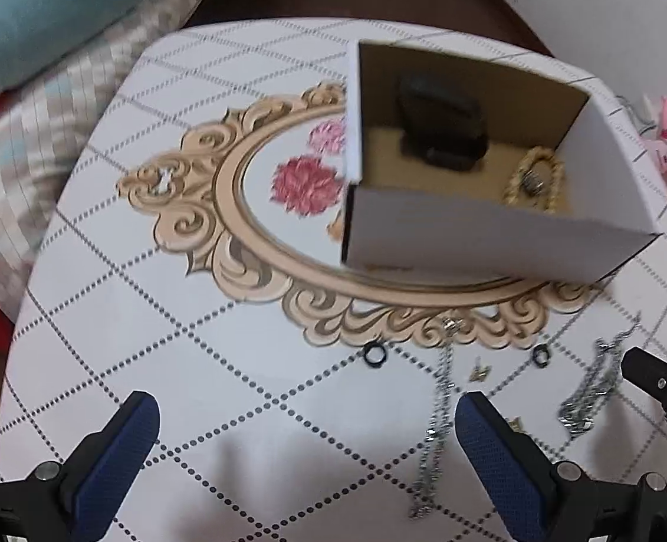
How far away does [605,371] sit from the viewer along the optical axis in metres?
0.180

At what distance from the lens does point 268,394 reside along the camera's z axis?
172mm

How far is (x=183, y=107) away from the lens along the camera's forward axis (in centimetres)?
25.8

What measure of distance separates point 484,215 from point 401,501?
0.140 metres

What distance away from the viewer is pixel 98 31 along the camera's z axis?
29.9 centimetres

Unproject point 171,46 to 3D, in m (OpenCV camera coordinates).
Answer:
(-0.166, -0.245, 0.305)

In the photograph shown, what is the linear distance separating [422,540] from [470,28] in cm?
162.6

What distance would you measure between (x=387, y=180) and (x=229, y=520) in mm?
217

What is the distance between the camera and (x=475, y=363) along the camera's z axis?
181 mm

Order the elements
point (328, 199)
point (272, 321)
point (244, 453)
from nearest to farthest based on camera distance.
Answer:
point (244, 453) < point (272, 321) < point (328, 199)

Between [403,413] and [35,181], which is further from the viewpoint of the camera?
[35,181]

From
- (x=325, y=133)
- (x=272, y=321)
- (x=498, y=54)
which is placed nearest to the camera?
(x=272, y=321)

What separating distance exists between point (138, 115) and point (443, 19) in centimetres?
143.7

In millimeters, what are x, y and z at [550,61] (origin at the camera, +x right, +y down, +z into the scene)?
(265, -253, 324)

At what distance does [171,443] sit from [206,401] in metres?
0.031

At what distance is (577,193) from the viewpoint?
0.726 feet

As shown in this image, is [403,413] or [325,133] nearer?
[403,413]

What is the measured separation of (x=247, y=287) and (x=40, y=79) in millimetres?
342

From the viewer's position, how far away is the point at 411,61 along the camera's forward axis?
196mm

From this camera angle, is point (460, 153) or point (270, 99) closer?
point (460, 153)

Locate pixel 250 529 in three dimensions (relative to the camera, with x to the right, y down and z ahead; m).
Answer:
(-0.038, 0.127, 0.141)

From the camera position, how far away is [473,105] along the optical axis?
0.197 meters

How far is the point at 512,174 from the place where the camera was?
0.764ft
